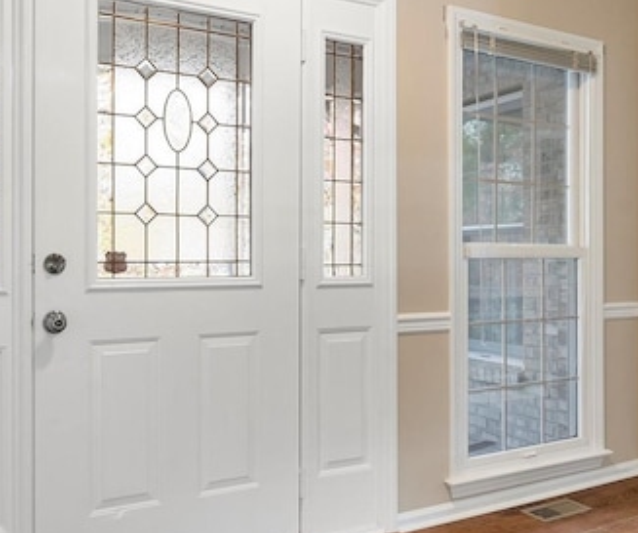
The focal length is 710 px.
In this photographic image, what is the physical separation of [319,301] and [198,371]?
1.80 ft

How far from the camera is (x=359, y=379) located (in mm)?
2878

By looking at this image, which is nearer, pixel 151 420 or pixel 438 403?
pixel 151 420

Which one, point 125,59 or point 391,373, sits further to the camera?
point 391,373

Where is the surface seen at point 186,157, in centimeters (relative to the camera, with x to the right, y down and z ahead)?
(-48, -39, 255)

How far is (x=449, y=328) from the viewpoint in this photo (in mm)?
3096

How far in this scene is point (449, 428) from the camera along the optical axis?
311 cm

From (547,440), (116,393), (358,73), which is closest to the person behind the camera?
(116,393)

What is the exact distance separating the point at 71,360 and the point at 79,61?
0.98 m

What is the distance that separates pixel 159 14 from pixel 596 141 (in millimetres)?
2258

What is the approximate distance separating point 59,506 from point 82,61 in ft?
4.77

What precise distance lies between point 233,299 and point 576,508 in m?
1.91

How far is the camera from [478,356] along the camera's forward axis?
3263 mm

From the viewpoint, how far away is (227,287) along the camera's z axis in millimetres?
2593

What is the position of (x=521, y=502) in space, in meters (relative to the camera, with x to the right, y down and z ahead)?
(0.94, 1.10, 3.32)

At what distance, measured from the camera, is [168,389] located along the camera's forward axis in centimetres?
249

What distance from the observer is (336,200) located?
2846mm

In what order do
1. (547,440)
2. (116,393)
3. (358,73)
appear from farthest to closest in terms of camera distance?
(547,440) > (358,73) > (116,393)

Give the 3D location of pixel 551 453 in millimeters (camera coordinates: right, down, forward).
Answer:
(1134, 917, 3485)

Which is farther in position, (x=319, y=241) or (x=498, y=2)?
(x=498, y=2)

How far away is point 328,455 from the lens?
2805 millimetres

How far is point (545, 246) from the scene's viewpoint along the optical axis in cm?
348

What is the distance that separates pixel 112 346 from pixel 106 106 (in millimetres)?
812
